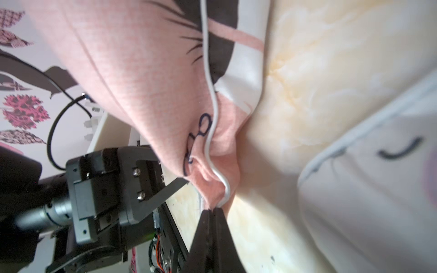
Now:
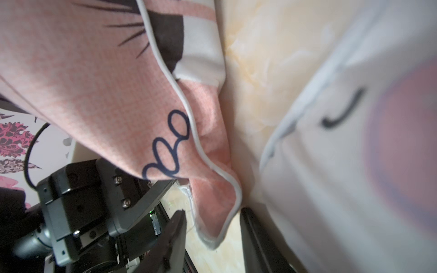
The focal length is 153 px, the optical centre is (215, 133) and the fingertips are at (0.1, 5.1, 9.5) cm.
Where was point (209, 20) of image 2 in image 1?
[257, 49]
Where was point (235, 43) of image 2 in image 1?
[282, 68]
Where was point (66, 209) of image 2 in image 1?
[94, 191]
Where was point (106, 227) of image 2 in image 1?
[117, 215]
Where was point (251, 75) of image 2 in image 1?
[295, 99]
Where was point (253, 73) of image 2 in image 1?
[297, 97]
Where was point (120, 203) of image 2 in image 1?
[136, 194]
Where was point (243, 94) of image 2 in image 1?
[283, 113]
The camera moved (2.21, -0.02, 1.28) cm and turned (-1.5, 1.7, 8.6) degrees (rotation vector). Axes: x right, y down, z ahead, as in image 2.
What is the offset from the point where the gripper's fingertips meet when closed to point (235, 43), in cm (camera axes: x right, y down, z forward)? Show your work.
Match in image 1: (282, 68)
Lens distortion: small
With the camera's turn undone = (282, 68) rotated by (1.5, -1.7, -8.6) degrees = (267, 55)
Disparity in x = 267 - 235 = 32 px
Pixels from centre = 267 - 215 = 52 px
Depth = (focal length · move right - pixels from centre · move ahead) / disparity = (153 · 2.21 - 52 · 1.28) / 32 = (338.13 - 66.56) / 32 = 271.57 / 32 = 8.5 cm
Right of the camera ≈ 1.1 cm
Down from the camera ≈ -4.7 cm
Offset = (right, down, depth) - fingertips = (1.1, -4.7, 8.5) - (0.1, 5.1, 9.5) = (1.0, -9.8, -1.0) cm
Is that point where the fingertips would close? no
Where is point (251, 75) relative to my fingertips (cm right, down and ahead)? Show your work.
Match in image 1: (295, 99)
Lens distortion: small
With the camera's turn undone = (295, 99) rotated by (1.5, -1.7, -8.6) degrees = (284, 84)
Disparity in x = 284 - 251 = 33 px
Pixels from centre = 284 - 215 = 69 px
Depth = (focal length · move right - pixels from centre · move ahead) / disparity = (153 · 2.21 - 69 · 1.28) / 33 = (338.13 - 88.32) / 33 = 249.81 / 33 = 7.6 cm
Right of the camera ≈ 1.8 cm
Down from the camera ≈ -2.7 cm
Offset = (right, down, depth) - fingertips = (1.8, -2.7, 7.6) - (0.1, 5.1, 9.5) = (1.7, -7.8, -1.9) cm
Is that point where the fingertips would close? no
